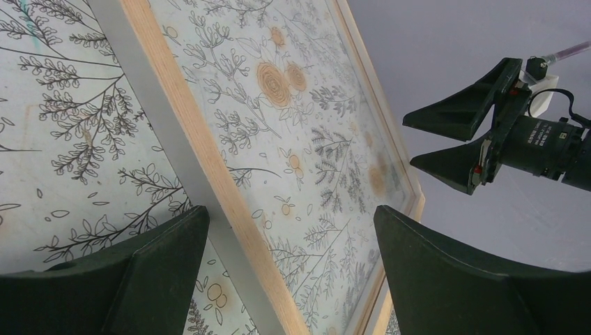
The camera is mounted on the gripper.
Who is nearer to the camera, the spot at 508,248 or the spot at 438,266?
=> the spot at 438,266
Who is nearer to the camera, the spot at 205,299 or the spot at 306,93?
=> the spot at 205,299
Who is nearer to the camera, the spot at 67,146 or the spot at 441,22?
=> the spot at 67,146
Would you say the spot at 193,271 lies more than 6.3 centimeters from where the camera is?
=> yes
